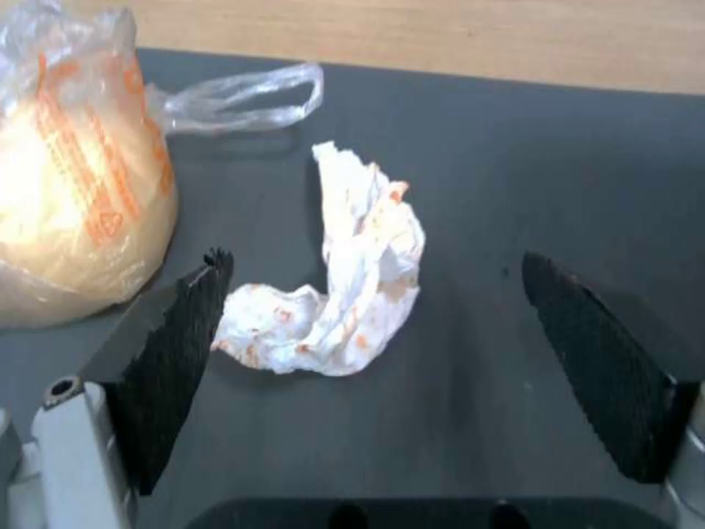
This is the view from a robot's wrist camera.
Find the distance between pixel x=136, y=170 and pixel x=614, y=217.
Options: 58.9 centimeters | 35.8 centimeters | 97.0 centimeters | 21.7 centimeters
21.7 centimeters
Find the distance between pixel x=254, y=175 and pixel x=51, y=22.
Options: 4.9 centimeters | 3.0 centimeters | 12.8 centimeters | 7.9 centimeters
7.9 centimeters
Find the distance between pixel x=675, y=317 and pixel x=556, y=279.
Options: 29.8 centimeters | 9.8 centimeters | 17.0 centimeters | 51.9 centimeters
9.8 centimeters
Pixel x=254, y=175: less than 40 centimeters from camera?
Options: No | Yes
Yes
